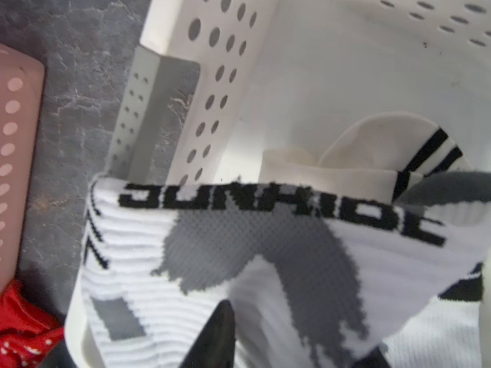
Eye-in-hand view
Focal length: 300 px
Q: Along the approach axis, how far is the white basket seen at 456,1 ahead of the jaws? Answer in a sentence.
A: The gripper's remaining advance to be level with the white basket seen at 456,1 is 6.4 cm.
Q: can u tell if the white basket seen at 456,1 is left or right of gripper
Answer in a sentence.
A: Aligning the TCP with the white basket seen at 456,1 requires a shift to the right.
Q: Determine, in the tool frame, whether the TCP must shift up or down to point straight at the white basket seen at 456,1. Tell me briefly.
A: Move up.
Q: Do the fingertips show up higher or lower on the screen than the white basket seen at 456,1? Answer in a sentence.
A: The fingertips are lower in the photo.
